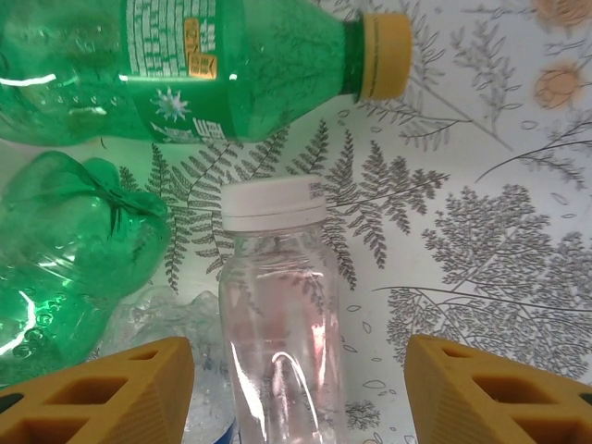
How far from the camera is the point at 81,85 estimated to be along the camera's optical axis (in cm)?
11.8

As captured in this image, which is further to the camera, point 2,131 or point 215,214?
point 215,214

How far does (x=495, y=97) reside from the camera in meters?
0.168

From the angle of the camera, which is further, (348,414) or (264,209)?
(348,414)

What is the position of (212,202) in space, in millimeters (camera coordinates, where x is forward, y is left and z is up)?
(177, 41, 9)

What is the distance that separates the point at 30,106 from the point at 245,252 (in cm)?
9.0

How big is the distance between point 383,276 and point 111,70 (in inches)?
5.61

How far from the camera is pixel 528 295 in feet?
0.594

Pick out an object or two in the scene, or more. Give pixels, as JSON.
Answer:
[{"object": "clear white-capped bottle", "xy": [277, 306]}]

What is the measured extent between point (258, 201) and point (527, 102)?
0.137 m

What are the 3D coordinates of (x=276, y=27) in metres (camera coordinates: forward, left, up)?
(0.115, 0.007, 0.062)

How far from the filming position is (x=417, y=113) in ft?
0.556

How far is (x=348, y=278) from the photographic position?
7.14 inches

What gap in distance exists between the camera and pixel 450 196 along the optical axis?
0.573ft

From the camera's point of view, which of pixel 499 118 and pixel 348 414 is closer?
pixel 499 118

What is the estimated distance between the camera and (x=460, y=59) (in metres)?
0.166

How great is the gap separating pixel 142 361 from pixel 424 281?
14.2 cm

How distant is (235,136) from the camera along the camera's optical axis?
132mm
